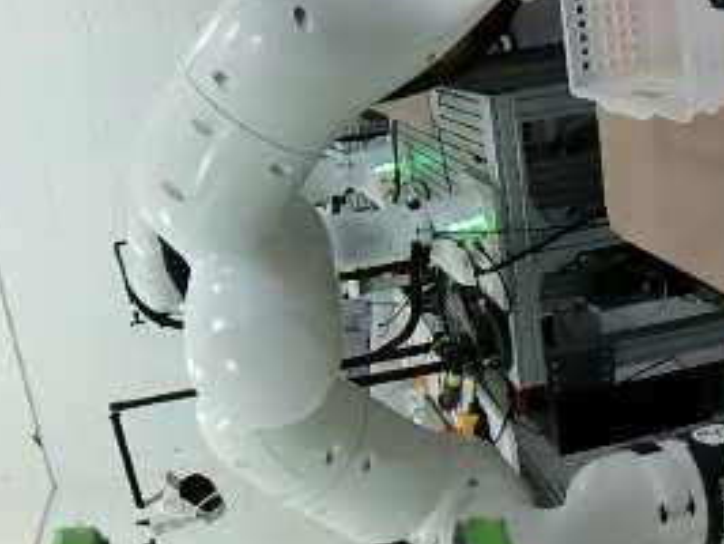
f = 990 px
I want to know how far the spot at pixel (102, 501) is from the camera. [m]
4.73 m
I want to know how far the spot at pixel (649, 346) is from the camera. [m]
2.11 m
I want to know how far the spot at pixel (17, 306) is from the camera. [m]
4.47 m
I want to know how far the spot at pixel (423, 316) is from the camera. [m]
2.11 m
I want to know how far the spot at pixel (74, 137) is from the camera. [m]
4.28 m
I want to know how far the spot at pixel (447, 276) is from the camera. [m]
2.00 m
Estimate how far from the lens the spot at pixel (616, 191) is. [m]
0.96 m
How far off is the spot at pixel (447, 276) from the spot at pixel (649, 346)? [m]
0.49 m
